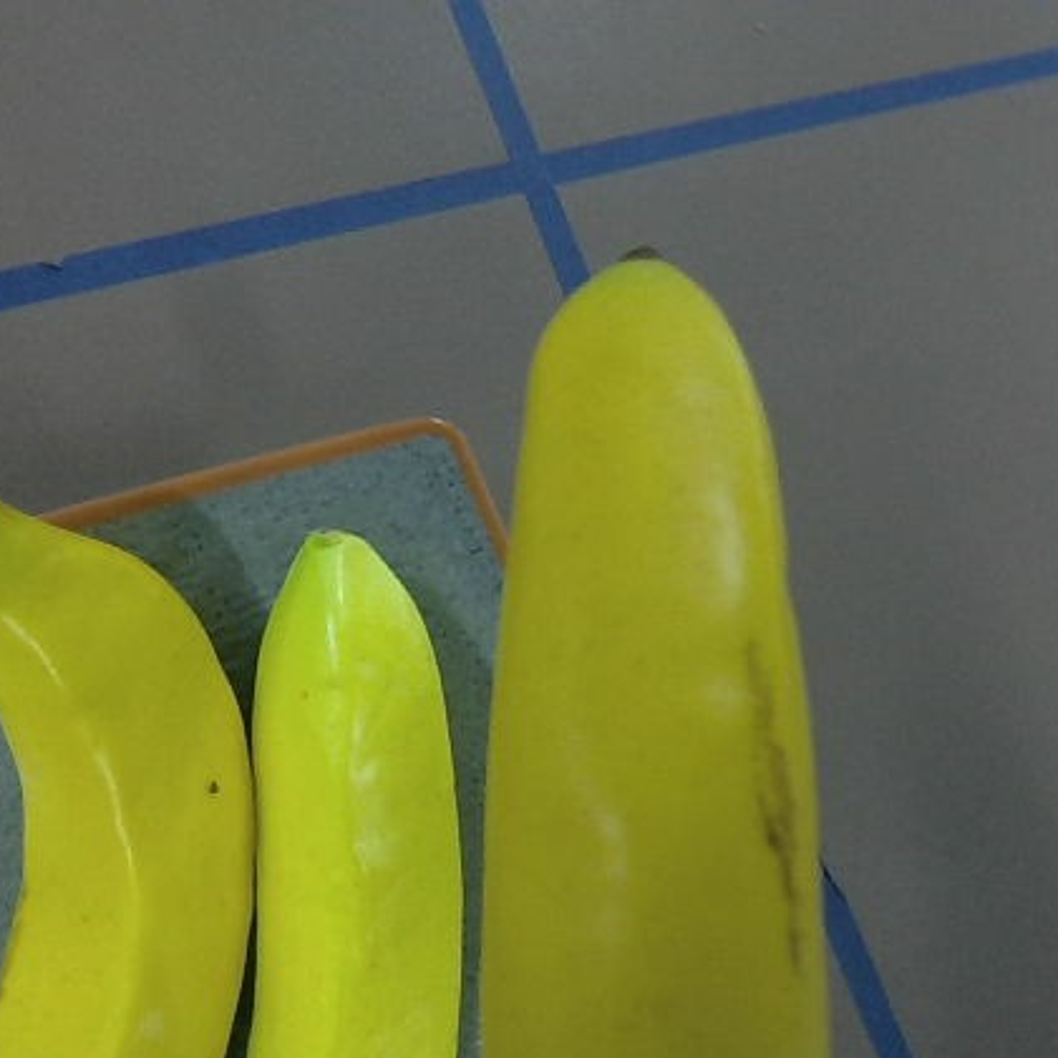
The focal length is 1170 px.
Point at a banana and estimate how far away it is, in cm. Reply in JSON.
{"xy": [653, 993], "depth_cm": 12.2}
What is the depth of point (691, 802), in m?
0.129
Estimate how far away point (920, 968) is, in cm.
34.0
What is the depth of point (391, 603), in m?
0.224
